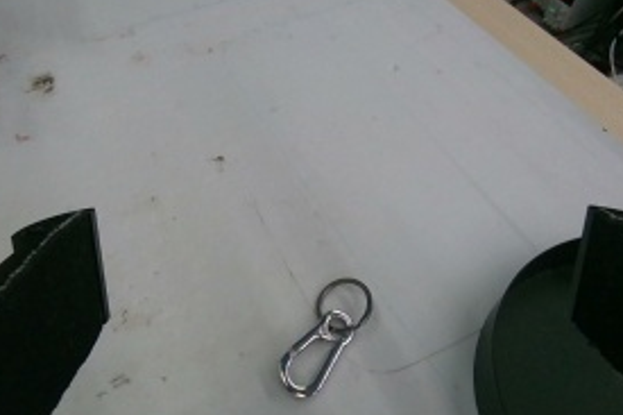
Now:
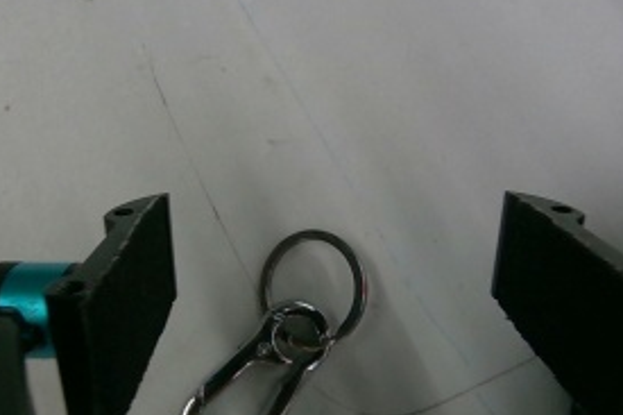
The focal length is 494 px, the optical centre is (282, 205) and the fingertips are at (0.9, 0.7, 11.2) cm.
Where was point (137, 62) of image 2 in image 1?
[247, 201]
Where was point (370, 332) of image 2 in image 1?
[373, 331]
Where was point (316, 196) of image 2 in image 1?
[342, 266]
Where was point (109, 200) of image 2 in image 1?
[233, 265]
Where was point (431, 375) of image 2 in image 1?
[404, 352]
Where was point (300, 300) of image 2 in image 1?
[337, 310]
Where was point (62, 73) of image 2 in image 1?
[205, 204]
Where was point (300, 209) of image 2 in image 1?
[334, 272]
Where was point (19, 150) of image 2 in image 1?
[181, 239]
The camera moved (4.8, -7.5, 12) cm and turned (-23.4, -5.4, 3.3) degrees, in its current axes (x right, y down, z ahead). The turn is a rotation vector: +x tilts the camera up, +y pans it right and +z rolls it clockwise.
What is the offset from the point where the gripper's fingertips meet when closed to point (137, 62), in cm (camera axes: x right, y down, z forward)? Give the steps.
Match in image 1: (247, 201)
Lens distortion: small
Corrected for the turn = (247, 201) rotated by (23.4, 5.4, -3.3) degrees = (287, -12)
Parallax in x = 287 - 137 = 150 px
Pixels from centre = 287 - 282 = 5 px
Depth = (focal length × move right - pixels from centre × move ahead) / parallax = (494 × 4.8 - 5 × 12) / 150 = (2371.2 - 60) / 150 = 2311.2 / 150 = 15.4 cm
Right of the camera = (x - centre x) × depth / focal length = (137 - 282) × 15.4 / 494 = -4.5 cm
Down from the camera = (y - centre y) × depth / focal length = (62 - 205) × 15.4 / 494 = -4.5 cm
Offset = (right, down, depth) - fingertips = (-4.5, -4.5, 15.4) - (0.9, 0.7, 11.2) = (-5.4, -5.2, 4.2) cm
If I closed now, would that point be between the fingertips? no
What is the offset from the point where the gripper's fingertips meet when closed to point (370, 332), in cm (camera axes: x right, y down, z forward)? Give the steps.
Match in image 1: (373, 331)
Lens distortion: small
Corrected for the turn = (373, 331) rotated by (23.4, 5.4, -3.3) degrees = (422, 120)
Parallax in y = 120 - 332 = -212 px
Pixels from centre = 120 - 205 = -85 px
Depth = (focal length × move down - pixels from centre × move ahead) / parallax = (494 × (-7.5) - (-85) × 12) / (-212) = (-3705 - (-1020)) / (-212) = -2685 / (-212) = 12.7 cm
Right of the camera = (x - centre x) × depth / focal length = (370 - 282) × 12.7 / 494 = 2.3 cm
Down from the camera = (y - centre y) × depth / focal length = (332 - 205) × 12.7 / 494 = 3.3 cm
Offset = (right, down, depth) - fingertips = (2.3, 3.3, 12.7) - (0.9, 0.7, 11.2) = (1.4, 2.6, 1.5) cm
If I closed now, would that point be between the fingertips? no
